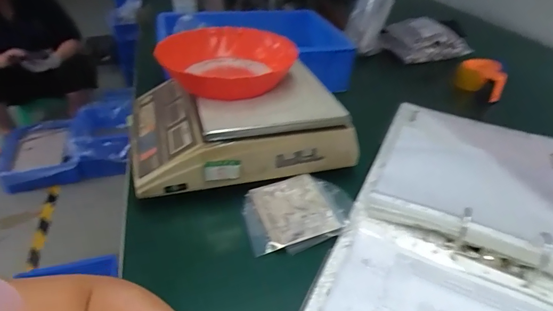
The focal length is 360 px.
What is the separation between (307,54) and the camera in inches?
28.24

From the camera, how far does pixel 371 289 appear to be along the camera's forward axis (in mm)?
399

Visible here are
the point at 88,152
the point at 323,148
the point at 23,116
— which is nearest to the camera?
the point at 323,148

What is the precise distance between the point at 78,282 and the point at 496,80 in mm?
817

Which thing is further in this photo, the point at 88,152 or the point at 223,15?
the point at 88,152

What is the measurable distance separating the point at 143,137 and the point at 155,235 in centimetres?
14.3

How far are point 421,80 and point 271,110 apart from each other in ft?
2.21

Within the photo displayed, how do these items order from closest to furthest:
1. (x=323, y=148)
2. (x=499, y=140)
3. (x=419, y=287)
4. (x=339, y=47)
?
(x=419, y=287) → (x=323, y=148) → (x=499, y=140) → (x=339, y=47)

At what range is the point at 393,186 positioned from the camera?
517 mm

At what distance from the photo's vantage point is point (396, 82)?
3.332ft

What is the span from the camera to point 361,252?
17.38 inches

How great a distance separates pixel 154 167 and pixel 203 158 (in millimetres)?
66

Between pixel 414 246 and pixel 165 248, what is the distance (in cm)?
35.0

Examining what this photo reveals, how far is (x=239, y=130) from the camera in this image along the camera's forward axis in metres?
0.47

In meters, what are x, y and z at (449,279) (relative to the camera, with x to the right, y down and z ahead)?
(0.197, 0.141, 0.410)

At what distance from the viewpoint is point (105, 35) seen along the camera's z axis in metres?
1.81

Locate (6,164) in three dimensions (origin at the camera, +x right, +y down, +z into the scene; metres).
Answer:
(-1.084, 0.035, 1.449)

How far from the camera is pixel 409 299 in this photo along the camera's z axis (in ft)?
1.28

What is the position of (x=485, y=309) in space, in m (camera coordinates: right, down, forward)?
(0.222, 0.164, 0.385)

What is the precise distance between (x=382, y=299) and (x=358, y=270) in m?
0.04

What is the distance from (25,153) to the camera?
54.47 inches

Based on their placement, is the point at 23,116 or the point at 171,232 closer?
the point at 171,232

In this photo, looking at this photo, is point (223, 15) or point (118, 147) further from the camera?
point (118, 147)
